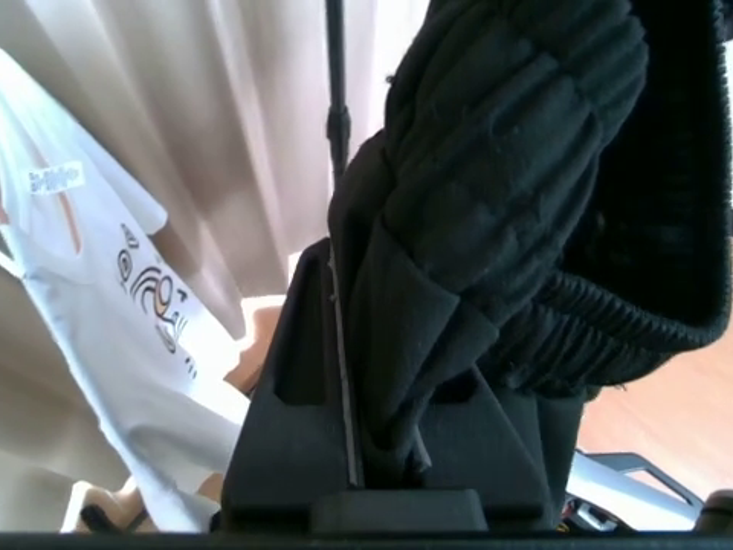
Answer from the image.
<question>Of pixel column 84, row 437 and pixel column 3, row 436, which is a longer way from the camera?</question>
<answer>pixel column 84, row 437</answer>
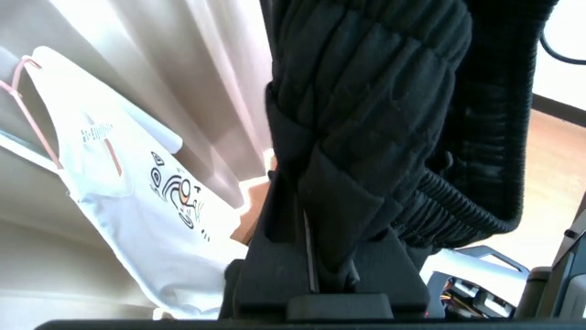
<question>Of pixel column 220, row 194 and pixel column 137, row 164, which is a longer way from the camera?</question>
<answer>pixel column 220, row 194</answer>
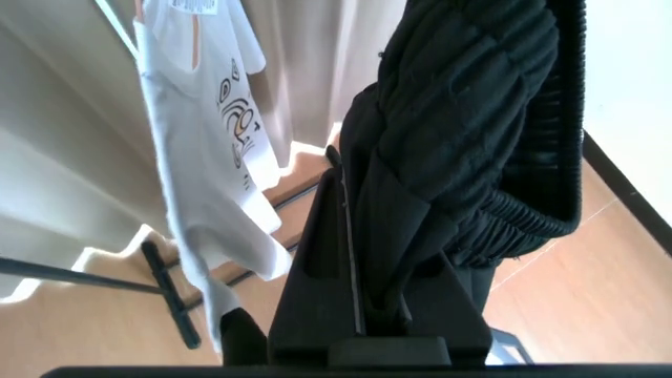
<question>Of pixel column 111, row 359 and pixel column 85, row 227, which is a longer way from the camera?</question>
<answer>pixel column 111, row 359</answer>
